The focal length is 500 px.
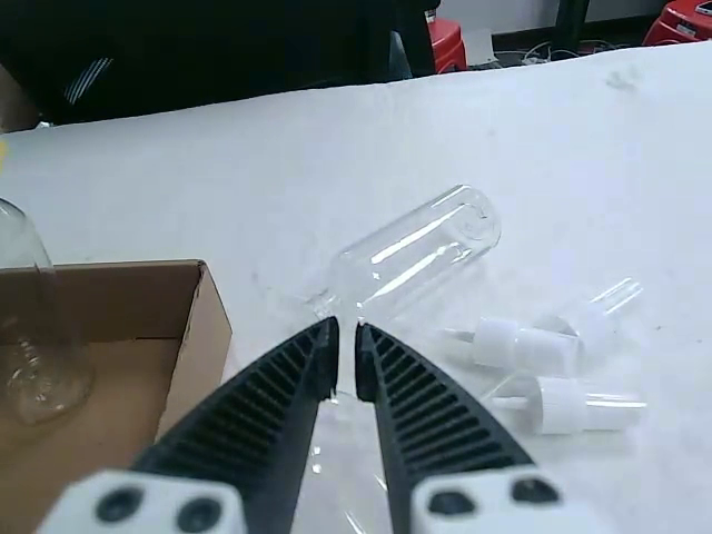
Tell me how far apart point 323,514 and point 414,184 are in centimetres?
25.4

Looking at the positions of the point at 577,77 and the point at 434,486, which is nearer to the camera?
the point at 434,486

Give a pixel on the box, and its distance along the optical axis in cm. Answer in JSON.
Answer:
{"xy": [112, 270], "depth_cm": 28.2}

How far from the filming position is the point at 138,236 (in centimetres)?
39.5

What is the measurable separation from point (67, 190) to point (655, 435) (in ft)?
1.544

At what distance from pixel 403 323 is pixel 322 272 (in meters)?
0.072

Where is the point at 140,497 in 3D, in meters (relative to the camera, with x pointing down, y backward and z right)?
(0.035, -0.075, -0.031)

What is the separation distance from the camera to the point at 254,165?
44.6 cm

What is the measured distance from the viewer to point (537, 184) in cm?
39.3

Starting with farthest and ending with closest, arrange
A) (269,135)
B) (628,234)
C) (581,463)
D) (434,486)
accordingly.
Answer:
(269,135), (628,234), (581,463), (434,486)

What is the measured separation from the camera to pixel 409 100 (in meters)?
0.497

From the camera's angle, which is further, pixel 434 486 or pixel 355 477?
pixel 355 477

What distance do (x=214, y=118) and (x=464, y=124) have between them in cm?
24.5

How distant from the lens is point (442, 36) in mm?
1376

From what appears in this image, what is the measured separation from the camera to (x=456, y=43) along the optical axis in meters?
1.413

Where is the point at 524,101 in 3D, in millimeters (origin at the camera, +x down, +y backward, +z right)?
(-153, -478, 163)

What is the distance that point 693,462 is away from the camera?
240 mm

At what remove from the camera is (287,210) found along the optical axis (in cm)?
39.9
